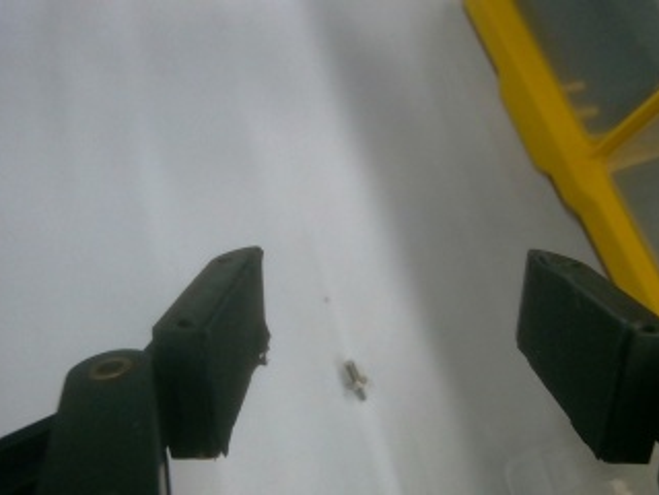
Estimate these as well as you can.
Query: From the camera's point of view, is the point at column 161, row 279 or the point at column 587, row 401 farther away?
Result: point at column 161, row 279
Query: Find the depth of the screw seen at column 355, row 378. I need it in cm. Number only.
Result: 18
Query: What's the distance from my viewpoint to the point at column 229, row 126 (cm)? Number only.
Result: 22
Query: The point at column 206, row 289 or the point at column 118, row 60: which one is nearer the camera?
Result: point at column 206, row 289
